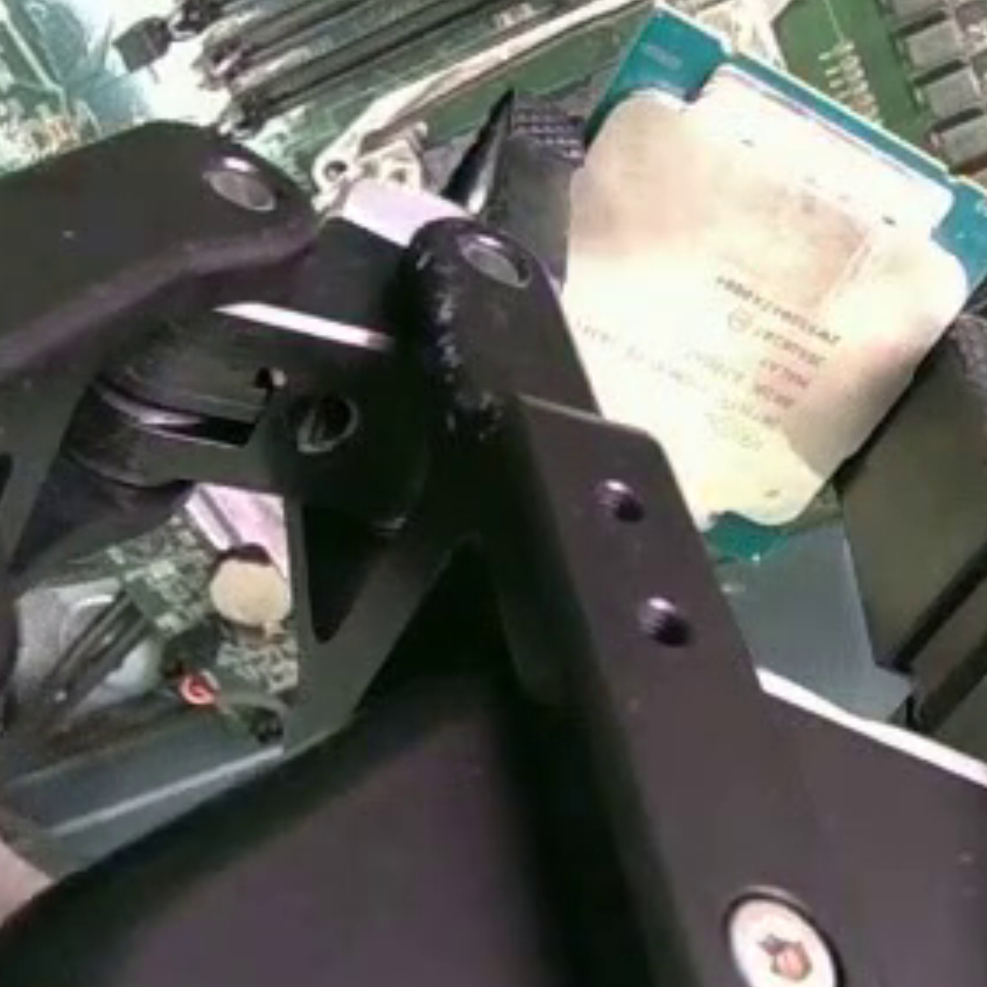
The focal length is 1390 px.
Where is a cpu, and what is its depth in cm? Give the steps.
Pixel: (754, 302)
Endpoints: (568, 191), (902, 390)
Span in pixels = √((902 - 568)² + (390 - 191)²) = 389 px
Real span ≈ 4.3 cm
Depth = focal length · real span / span in pixels = 1390 · 4.3 / 389 = 15.4 cm
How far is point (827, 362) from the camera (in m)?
0.151
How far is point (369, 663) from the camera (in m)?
0.098
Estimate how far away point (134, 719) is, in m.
0.360
